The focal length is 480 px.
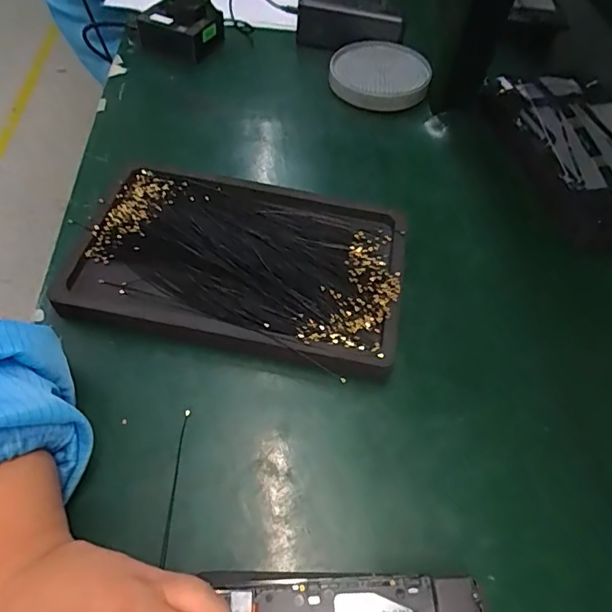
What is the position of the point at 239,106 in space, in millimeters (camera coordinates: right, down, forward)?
(-66, -200, 482)

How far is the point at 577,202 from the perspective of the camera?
429 mm

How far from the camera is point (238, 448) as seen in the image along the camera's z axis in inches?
11.93

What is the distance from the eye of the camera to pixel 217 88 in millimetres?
497

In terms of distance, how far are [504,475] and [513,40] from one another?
494 mm

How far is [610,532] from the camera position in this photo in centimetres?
28.4

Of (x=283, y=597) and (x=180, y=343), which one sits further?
(x=180, y=343)

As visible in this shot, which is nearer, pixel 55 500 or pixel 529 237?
pixel 55 500

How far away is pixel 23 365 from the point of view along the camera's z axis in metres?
0.237

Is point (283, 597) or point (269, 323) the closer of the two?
point (283, 597)

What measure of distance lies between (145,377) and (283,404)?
96 mm

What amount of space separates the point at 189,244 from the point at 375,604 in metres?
0.261

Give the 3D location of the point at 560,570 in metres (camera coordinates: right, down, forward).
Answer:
(0.143, 0.149, 0.270)

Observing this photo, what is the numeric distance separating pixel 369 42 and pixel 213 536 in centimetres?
49.5

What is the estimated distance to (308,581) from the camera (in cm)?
24.5

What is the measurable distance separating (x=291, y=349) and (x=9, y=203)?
127.3 cm

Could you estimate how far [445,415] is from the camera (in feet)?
1.053

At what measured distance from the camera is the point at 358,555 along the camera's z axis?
27.8cm

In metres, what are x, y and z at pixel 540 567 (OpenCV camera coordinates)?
(0.133, 0.148, 0.271)

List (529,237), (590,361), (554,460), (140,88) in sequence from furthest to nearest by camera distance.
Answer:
1. (140,88)
2. (529,237)
3. (590,361)
4. (554,460)

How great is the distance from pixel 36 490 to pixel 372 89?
17.90 inches

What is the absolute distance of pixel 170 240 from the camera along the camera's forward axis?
1.197ft

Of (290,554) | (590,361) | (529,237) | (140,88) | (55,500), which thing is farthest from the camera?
(140,88)
